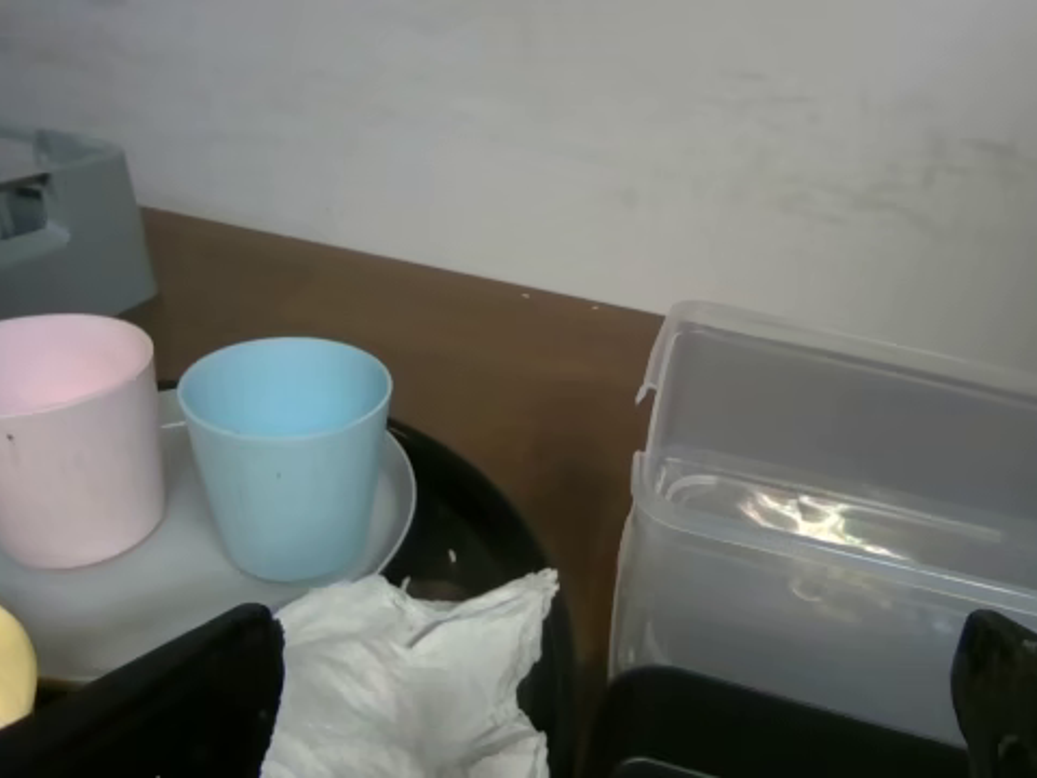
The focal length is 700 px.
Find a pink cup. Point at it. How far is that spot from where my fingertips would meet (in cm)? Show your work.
Where the fingertips would meet: pixel (612, 644), depth: about 9.5 cm
Pink cup: pixel (42, 379), depth: about 28.2 cm
Ahead = object depth - fingertip depth = 28.2 - 9.5 = 18.7 cm
Right of the fingertips: about -23.2 cm
Down from the fingertips: about -3.8 cm
Distance = sqrt(ahead^2 + right^2 + down^2) = sqrt(18.7^2 + (-23.2)^2 + (-3.8)^2) = 30.0 cm
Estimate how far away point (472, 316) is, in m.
0.57
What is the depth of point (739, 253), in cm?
59.0
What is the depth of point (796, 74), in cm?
51.9
